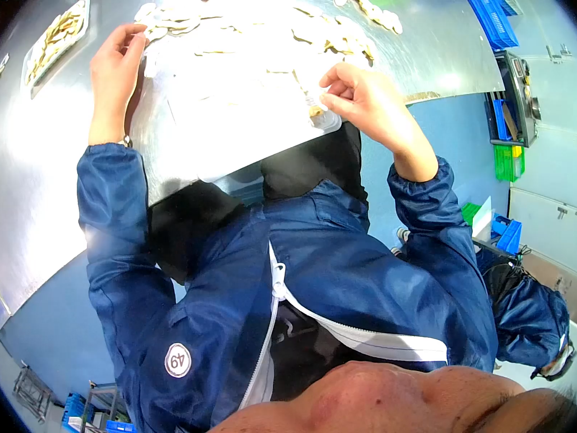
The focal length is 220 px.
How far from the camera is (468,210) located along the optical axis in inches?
52.95

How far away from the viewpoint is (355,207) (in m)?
0.432

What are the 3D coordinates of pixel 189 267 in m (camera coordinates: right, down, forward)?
(-0.158, 0.081, 0.320)

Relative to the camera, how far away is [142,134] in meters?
0.250

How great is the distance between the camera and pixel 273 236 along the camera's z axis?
234mm

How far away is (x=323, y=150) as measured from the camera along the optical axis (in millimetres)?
397

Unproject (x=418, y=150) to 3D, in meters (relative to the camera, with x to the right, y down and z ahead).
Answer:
(0.151, -0.078, 0.219)

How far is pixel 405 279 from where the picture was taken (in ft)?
0.534

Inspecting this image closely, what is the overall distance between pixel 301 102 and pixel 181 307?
295mm

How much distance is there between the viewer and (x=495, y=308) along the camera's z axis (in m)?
0.517

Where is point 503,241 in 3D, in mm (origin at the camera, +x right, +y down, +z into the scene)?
(1507, 171, 998)

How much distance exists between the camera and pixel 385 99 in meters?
0.203

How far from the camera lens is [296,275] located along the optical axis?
0.168 meters
